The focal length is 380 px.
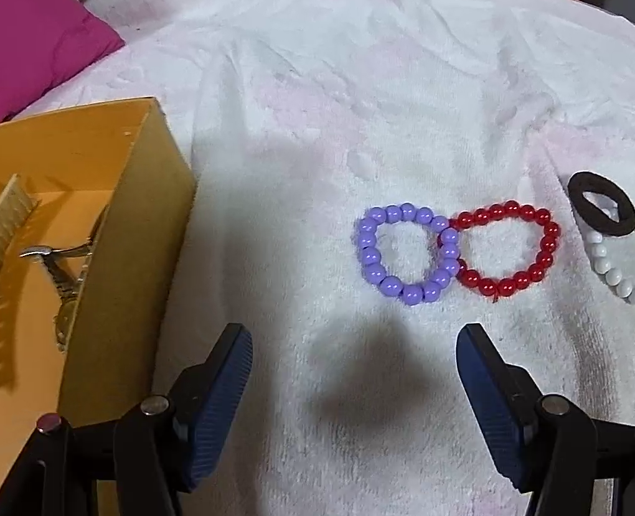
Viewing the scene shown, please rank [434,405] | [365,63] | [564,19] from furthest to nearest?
[564,19] → [365,63] → [434,405]

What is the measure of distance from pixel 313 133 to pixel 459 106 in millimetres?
98

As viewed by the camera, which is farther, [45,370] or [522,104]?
[522,104]

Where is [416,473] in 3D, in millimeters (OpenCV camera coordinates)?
(35, 82, 125)

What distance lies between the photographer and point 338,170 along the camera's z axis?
0.20m

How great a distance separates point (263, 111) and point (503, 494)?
0.772 ft

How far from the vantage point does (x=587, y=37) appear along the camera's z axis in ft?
1.01

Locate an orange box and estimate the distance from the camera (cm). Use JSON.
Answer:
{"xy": [133, 201], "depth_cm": 12.8}

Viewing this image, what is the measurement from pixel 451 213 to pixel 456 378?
0.09 meters

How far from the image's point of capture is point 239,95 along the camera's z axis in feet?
0.74

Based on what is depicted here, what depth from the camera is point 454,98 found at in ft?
0.74

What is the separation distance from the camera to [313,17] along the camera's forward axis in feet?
1.02

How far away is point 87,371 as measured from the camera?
101 mm

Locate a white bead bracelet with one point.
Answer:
[633,294]

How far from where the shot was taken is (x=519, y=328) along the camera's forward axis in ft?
0.51

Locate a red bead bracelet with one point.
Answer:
[507,286]

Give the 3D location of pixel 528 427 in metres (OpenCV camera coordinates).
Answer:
(0.042, 0.035, 0.063)

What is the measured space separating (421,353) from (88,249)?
16.5cm

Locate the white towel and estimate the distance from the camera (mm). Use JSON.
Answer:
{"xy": [327, 96], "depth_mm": 223}

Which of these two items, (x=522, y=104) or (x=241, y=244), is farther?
(x=522, y=104)

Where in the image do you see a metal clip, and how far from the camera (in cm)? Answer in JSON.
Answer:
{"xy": [65, 265], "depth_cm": 16.8}

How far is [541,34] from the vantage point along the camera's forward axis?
29.6cm

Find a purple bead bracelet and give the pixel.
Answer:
(370, 257)
